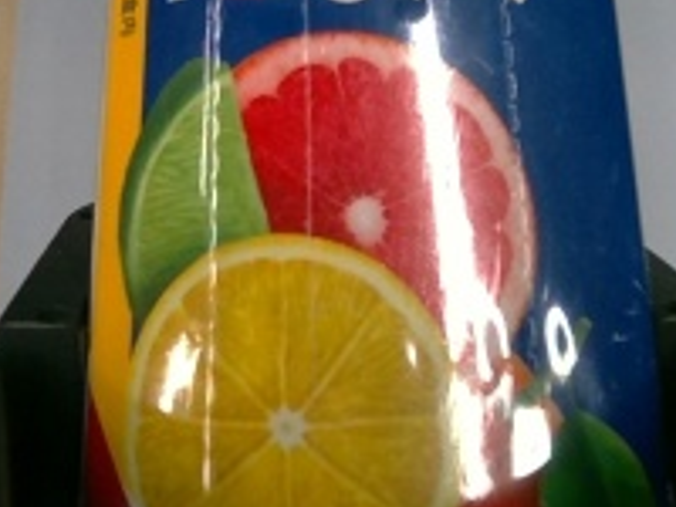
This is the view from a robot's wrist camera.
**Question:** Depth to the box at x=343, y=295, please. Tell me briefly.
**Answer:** About 68 mm.

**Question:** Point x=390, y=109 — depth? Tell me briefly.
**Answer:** Depth: 73 mm.

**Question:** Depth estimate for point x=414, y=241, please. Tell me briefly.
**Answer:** 71 mm, roughly.

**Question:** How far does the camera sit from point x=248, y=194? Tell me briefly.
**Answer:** Looks like 69 mm.

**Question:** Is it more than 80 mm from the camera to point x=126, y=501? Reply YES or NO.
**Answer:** NO

